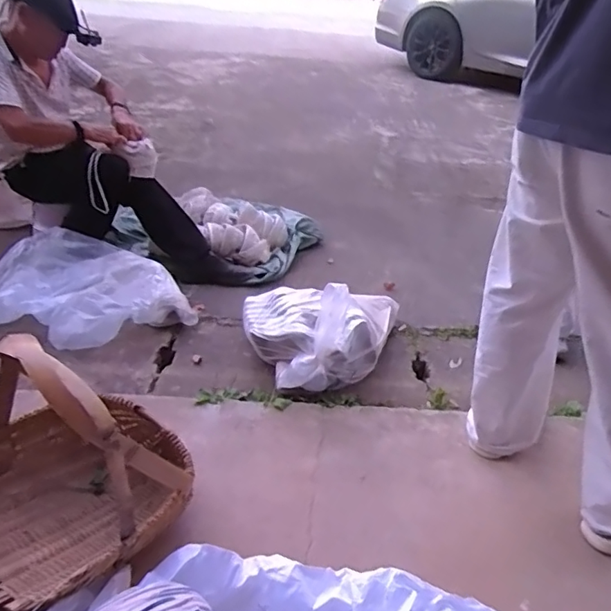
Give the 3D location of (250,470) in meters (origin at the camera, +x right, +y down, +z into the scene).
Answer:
(-0.130, 0.401, 1.218)

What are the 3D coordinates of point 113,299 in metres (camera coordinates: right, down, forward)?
(-0.603, -0.013, 1.635)

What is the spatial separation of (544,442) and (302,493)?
2.228 feet

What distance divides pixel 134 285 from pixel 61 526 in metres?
0.89

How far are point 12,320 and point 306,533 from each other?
120.5cm

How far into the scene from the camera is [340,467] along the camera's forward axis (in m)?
1.24

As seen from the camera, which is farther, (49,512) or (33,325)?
(33,325)

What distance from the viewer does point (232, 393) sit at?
4.833ft

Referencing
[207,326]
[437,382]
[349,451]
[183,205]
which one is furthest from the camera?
[183,205]

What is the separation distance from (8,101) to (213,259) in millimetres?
854

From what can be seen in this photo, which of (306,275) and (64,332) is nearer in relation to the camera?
(64,332)

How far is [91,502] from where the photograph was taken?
1.08 m

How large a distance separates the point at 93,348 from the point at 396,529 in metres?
1.11

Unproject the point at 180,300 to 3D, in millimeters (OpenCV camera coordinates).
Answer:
(-427, -13, 1783)

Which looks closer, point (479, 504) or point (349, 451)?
point (479, 504)

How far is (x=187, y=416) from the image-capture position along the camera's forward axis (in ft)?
4.45

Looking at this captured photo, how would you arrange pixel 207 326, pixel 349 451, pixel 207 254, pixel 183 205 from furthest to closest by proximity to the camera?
pixel 183 205, pixel 207 254, pixel 207 326, pixel 349 451

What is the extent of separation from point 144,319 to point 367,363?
750 mm

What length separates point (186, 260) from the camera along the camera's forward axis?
2.09 meters

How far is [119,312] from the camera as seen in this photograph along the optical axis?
1.65 metres

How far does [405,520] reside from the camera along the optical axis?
1102 millimetres

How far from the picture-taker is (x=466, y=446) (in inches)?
51.59

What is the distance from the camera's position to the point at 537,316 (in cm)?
110.5
